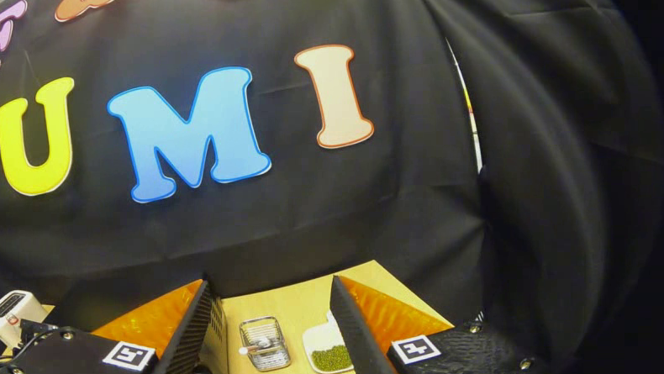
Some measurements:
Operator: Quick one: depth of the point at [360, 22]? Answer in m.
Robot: 0.665
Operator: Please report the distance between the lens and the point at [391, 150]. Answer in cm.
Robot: 75.2
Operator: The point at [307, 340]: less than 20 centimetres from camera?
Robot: No
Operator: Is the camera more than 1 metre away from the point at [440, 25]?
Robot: No
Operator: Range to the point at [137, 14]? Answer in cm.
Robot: 40.9
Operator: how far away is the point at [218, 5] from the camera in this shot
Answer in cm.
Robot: 49.9
